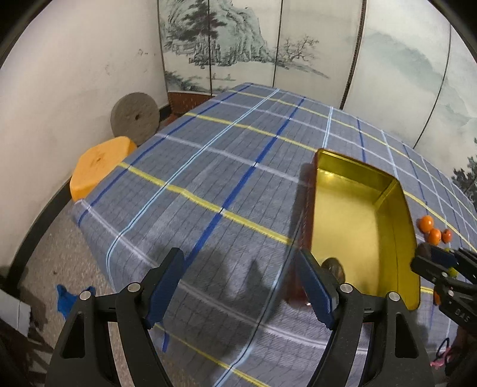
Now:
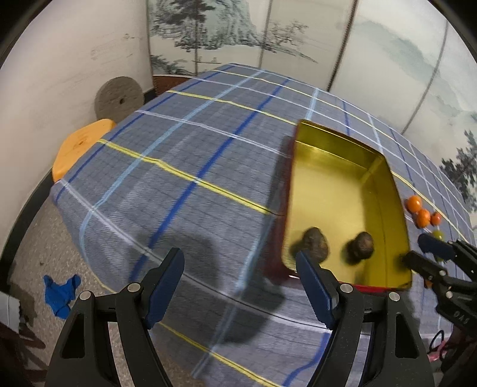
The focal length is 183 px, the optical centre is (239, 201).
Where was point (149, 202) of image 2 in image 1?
[176, 232]
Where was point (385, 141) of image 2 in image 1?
[398, 160]
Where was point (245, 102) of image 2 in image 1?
[264, 127]
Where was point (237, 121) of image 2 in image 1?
[257, 148]
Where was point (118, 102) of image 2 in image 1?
[134, 118]
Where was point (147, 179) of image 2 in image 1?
[173, 209]
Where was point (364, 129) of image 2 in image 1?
[378, 148]
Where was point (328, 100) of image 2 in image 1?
[343, 120]
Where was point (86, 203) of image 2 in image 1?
[111, 229]
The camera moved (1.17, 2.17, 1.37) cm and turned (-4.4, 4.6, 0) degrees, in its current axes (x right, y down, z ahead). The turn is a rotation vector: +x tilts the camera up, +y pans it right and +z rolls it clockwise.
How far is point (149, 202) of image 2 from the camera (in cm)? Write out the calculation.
In image 1: (176, 232)
Lens distortion: too large to triangulate
Estimated depth ≈ 20.5 cm
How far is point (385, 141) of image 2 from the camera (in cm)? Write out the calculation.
In image 1: (398, 160)
Lens distortion: too large to triangulate
Estimated depth ≈ 37.8 cm
